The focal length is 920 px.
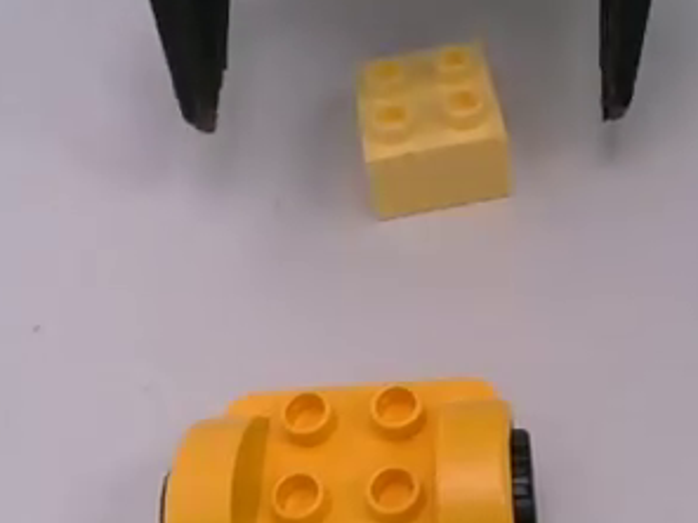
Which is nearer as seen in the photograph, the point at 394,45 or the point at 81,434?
the point at 81,434

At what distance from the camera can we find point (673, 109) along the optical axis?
0.742ft

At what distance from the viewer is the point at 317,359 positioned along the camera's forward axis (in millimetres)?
197

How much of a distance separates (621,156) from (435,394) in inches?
3.59

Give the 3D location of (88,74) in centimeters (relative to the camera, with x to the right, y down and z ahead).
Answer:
(-7.6, -5.4, 28.6)

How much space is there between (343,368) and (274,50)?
117 mm

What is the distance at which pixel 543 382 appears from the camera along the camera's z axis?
0.181 meters

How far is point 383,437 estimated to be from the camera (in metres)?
0.155

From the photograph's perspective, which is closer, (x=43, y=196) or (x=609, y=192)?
(x=609, y=192)

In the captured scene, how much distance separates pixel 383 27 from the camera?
27.2 centimetres

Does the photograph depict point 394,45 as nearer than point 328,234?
No

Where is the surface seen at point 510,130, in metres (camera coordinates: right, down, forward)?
(0.041, -0.032, 0.233)

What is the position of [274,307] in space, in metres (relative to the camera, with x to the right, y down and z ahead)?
(-0.016, 0.011, 0.209)

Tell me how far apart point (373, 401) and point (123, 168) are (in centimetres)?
12.4

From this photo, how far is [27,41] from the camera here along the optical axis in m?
0.305

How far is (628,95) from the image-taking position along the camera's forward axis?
204mm

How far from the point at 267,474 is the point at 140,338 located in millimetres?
68

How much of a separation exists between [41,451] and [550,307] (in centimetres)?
11.2

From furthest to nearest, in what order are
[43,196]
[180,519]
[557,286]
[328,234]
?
[43,196] > [328,234] > [557,286] > [180,519]

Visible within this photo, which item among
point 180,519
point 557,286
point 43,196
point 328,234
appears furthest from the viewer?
point 43,196

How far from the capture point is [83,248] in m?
0.235

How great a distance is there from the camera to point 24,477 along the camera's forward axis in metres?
0.193
